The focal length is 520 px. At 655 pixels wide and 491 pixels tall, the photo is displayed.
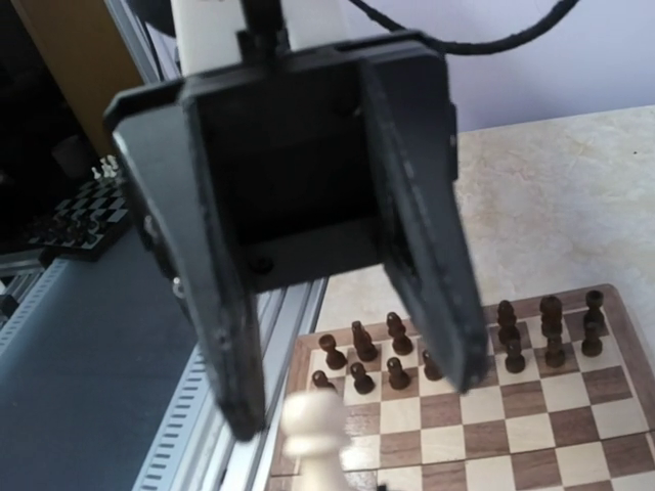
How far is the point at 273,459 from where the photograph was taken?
0.39 metres

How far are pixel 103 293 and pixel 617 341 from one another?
62.8 cm

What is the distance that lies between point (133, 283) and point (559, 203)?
0.55 m

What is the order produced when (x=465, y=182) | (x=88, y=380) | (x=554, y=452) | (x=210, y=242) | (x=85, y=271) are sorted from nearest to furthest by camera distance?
(x=210, y=242), (x=554, y=452), (x=88, y=380), (x=465, y=182), (x=85, y=271)

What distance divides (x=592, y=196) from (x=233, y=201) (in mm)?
508

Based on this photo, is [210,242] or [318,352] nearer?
[210,242]

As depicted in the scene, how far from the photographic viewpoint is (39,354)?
634 mm

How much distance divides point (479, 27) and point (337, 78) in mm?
633

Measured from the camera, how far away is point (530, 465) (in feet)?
1.04

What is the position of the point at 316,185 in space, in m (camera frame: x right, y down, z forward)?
(-0.002, -0.017, 0.148)

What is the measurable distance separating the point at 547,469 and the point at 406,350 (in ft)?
0.49

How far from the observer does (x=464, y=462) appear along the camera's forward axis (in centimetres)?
33.4

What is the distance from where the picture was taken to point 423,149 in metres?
0.11

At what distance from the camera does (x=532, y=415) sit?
0.34m

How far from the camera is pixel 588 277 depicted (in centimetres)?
45.4

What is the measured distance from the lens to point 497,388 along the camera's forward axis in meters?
0.37

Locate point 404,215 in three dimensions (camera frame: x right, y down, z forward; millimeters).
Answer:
(17, -6, 104)

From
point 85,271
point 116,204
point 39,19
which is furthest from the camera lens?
point 39,19

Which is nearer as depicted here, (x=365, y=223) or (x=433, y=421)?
(x=365, y=223)

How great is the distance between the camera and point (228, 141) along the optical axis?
13.4 centimetres

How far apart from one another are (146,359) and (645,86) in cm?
75.9

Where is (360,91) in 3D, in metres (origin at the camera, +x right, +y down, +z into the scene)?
(0.010, -0.039, 0.130)

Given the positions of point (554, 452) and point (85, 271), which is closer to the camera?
point (554, 452)
